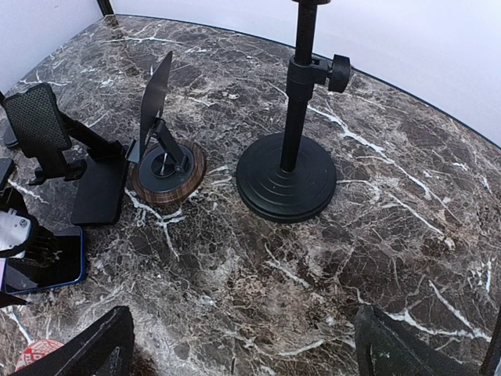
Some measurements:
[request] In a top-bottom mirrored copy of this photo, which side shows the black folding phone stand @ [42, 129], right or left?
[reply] left
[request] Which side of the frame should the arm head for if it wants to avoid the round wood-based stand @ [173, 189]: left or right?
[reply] right
